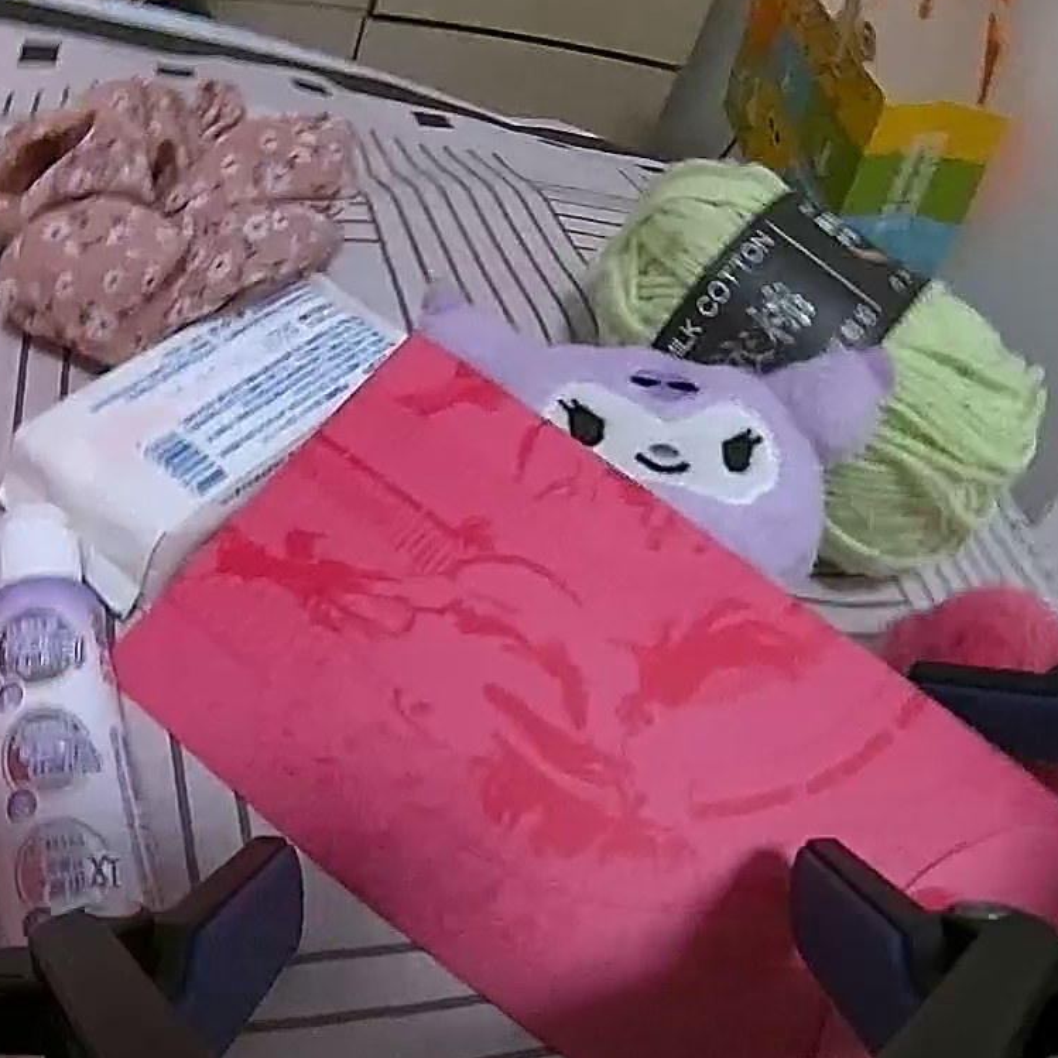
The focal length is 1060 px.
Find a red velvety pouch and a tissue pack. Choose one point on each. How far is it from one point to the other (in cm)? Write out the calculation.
Red velvety pouch: at (567, 729), depth ≈ 17.9 cm
Tissue pack: at (201, 418), depth ≈ 19.9 cm
Offset across the image ≈ 9.2 cm
Depth offset = 19.9 − 17.9 = 2.0 cm
Distance = √(offset across the image² + depth offset²) = √(9.2² + 2.0²) = 9.4 cm
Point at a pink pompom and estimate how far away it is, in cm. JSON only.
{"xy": [990, 642], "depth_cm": 21.2}
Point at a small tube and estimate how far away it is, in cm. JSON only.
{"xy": [50, 715], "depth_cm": 15.4}
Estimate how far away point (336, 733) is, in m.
0.178
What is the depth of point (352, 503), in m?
0.193
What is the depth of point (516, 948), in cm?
16.8
